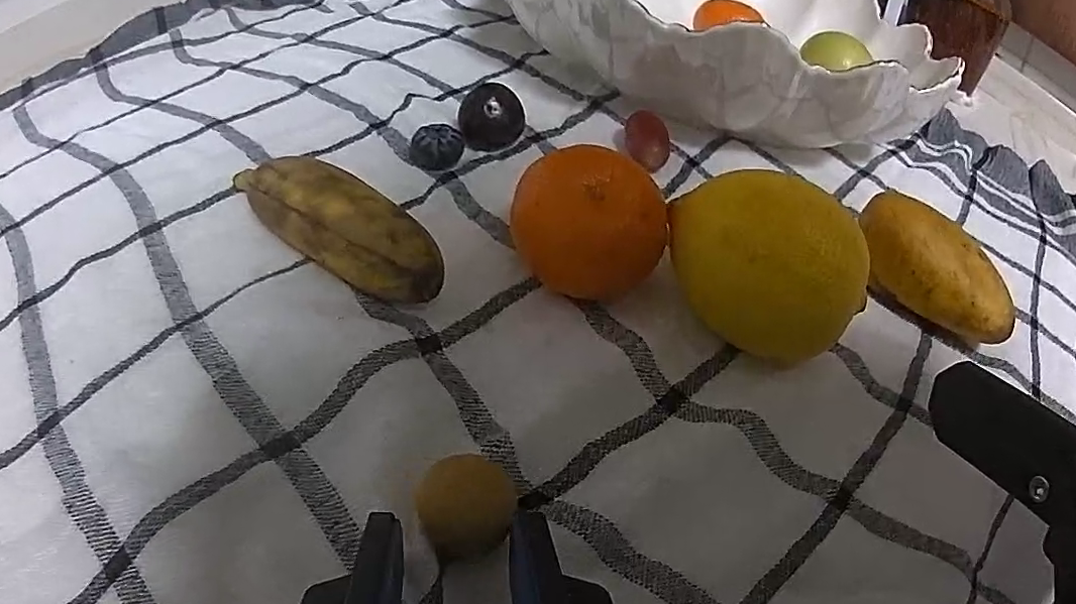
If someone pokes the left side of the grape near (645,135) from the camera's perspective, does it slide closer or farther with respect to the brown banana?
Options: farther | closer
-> farther
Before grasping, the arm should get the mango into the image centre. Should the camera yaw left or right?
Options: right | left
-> right
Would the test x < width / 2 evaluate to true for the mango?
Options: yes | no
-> no
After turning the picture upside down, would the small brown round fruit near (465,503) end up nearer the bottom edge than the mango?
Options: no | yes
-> no
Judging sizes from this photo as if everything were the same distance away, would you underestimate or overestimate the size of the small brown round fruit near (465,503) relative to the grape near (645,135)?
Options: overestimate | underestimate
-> overestimate
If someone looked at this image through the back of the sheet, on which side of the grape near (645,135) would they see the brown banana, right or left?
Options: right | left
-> right
